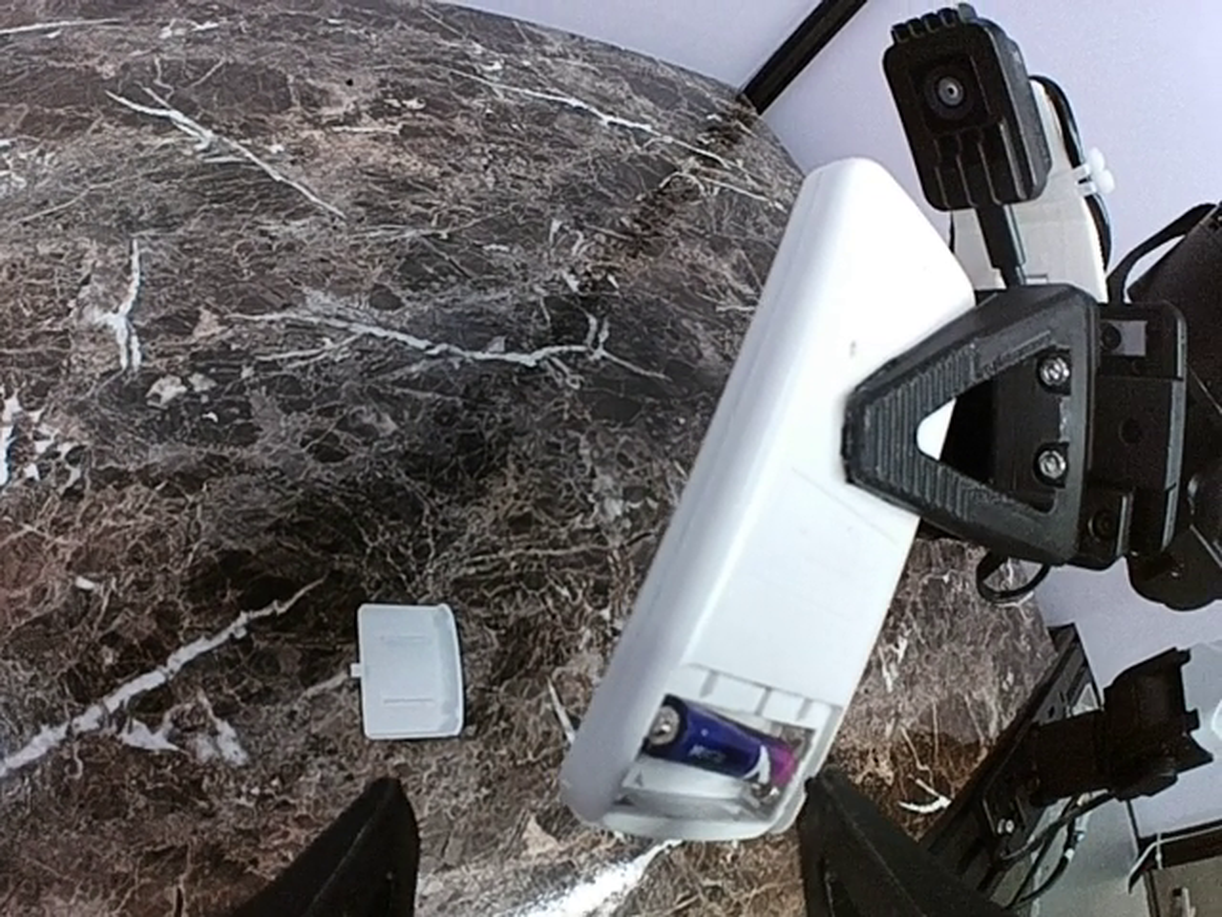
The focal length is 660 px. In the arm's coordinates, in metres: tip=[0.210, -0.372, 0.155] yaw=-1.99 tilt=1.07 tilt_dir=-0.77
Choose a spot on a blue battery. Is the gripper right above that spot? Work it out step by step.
Blue battery: at (694, 736)
Spot straight below the gripper: (604, 809)
Offset right in the picture ~ 0.011 m
Offset up in the picture ~ 0.012 m
Picture right, in the arm's axes = (cos(yaw), sin(yaw)) = (cos(-1.99), sin(-1.99)) = (-0.407, -0.913)
Picture up, in the arm's axes = (-sin(yaw), cos(yaw)) = (0.913, -0.407)
Move = offset right * picture right + offset up * picture up = 0.011 * (-0.407, -0.913) + 0.012 * (0.913, -0.407) = (0.006, -0.015) m
Goal = tip + move = (0.210, -0.372) + (0.006, -0.015) = (0.216, -0.387) m
Length of the move = sqrt(0.006**2 + (-0.015)**2) = 0.016 m
Lined up (within 0.02 m)? 0.016 < 0.02, so yes
